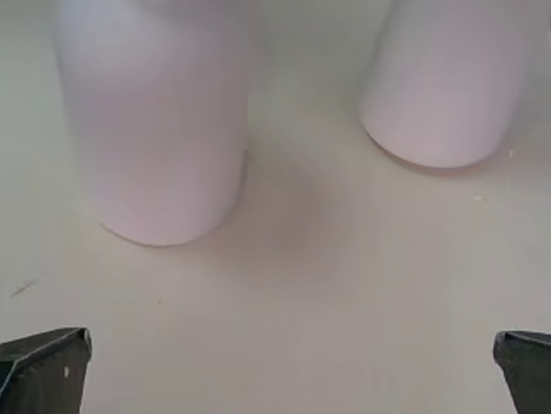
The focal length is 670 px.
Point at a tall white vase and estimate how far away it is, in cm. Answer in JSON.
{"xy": [155, 21], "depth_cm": 22.0}
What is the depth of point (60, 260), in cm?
30.5
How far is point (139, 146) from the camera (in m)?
0.26
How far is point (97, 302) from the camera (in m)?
0.30
